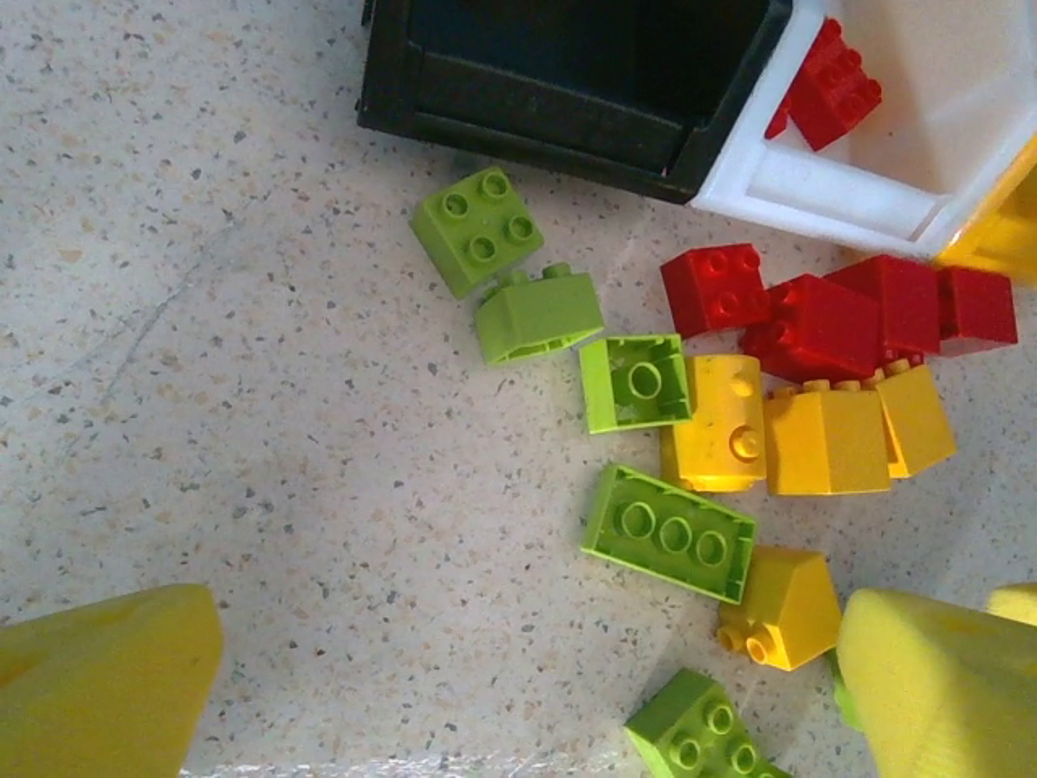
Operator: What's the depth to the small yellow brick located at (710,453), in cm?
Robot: Somewhere near 21.9 cm.
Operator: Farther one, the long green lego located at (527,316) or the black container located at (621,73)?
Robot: The black container is further away.
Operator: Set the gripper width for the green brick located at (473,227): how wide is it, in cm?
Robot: Best guess: 3.6 cm.
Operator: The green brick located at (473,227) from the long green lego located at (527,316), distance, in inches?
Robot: 1.4 in
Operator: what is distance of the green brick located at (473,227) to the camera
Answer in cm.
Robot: That's 20.6 cm.
